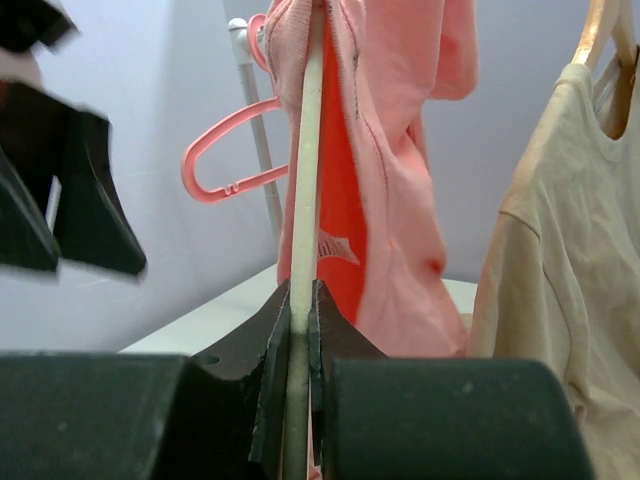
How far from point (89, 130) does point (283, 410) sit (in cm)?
23.1

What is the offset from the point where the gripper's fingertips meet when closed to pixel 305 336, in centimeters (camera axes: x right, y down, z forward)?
(0.2, 0.8, -4.1)

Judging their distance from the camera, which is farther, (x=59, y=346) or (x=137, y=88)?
(x=137, y=88)

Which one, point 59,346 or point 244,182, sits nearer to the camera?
point 244,182

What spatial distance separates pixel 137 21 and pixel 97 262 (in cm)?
76.2

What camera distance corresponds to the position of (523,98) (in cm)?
61.9

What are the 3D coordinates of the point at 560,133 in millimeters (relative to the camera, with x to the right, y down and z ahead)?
(162, -76, 261)

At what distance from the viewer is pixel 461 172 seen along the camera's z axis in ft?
2.393

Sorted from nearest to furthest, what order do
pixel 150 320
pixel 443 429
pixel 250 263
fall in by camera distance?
pixel 443 429 < pixel 150 320 < pixel 250 263

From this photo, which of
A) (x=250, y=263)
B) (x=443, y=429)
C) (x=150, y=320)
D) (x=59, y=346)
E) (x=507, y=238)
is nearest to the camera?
(x=443, y=429)

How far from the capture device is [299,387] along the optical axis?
99 millimetres

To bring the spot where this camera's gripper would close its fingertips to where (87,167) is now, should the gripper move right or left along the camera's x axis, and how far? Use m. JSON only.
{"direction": "left", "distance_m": 0.135}

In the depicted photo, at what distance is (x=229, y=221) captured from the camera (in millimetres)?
994

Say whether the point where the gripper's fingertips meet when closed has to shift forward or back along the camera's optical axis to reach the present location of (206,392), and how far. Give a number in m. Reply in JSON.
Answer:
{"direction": "back", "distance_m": 0.106}

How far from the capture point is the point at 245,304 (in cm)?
87.5

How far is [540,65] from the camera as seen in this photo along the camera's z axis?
586 millimetres

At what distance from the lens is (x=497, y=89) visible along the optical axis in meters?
0.638

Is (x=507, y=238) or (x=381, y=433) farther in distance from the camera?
(x=507, y=238)

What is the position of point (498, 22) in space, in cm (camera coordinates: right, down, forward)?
(27.7, -34.8, 60.2)

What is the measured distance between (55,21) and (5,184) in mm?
124

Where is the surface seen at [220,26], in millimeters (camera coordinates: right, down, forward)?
(-237, -521, 921)

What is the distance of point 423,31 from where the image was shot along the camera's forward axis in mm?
191

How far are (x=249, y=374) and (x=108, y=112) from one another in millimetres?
849

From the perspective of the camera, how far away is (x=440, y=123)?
719 mm

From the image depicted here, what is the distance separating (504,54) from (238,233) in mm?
702

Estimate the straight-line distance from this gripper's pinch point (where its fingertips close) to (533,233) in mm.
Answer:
166

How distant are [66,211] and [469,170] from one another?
0.657 meters
